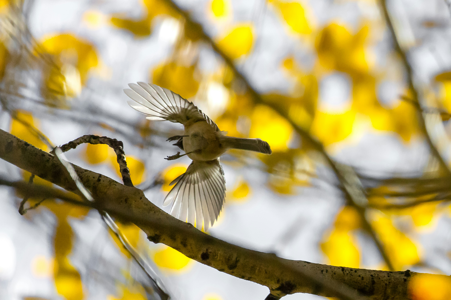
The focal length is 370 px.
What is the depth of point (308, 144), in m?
0.507
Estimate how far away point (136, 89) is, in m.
0.380
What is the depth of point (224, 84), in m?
0.556
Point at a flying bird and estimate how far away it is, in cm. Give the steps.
Position in the image: (198, 147)
Endpoints: (156, 85), (219, 212)
Size in the image = sqrt((219 - 156)^2 + (212 - 85)^2) = 142 px
True size: about 15.5 cm
Distance = focal length * true size / size in the image = 370 * 15.5 / 142 = 40.4 cm
